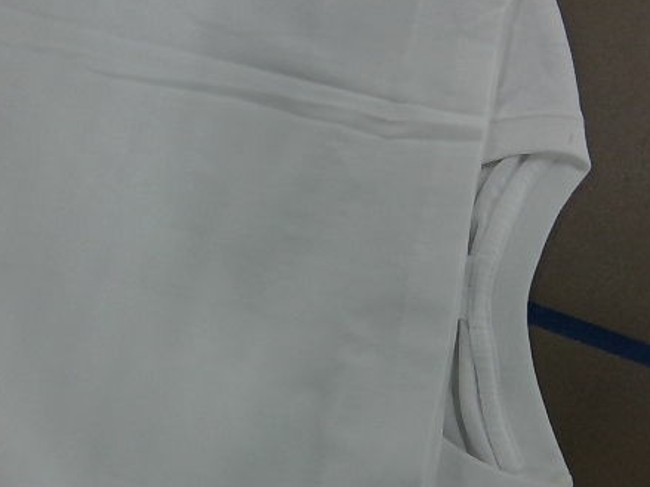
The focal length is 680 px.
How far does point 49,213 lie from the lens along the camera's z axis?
338mm

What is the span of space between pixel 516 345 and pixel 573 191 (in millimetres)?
80

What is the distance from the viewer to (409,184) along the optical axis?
326mm

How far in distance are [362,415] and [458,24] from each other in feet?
0.657

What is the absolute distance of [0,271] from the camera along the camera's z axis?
33.4 cm

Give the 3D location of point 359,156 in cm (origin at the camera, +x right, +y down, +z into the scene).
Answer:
(1.7, -4.3, 33.3)

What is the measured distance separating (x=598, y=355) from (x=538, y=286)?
0.134 feet

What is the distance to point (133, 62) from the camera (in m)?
0.358

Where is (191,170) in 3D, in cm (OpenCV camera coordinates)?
(-6.5, -3.5, 33.9)

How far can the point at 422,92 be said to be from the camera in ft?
1.112

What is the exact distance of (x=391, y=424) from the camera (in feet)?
0.983

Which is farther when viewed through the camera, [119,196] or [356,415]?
[119,196]

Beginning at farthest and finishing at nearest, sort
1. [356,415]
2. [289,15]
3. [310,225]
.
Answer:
[289,15] > [310,225] > [356,415]

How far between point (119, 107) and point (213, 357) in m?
0.136

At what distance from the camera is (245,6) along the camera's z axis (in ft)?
1.185

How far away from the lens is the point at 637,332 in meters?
0.304

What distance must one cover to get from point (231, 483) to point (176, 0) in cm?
24.4

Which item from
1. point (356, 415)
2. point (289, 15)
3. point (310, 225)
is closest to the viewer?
point (356, 415)

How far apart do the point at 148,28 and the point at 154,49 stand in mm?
13

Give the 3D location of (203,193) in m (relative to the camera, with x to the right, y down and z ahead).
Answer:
(-0.059, -0.024, 0.336)

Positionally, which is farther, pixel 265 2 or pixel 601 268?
pixel 265 2

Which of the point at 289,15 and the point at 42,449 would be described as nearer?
the point at 42,449

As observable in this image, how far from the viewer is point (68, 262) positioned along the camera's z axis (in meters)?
0.332
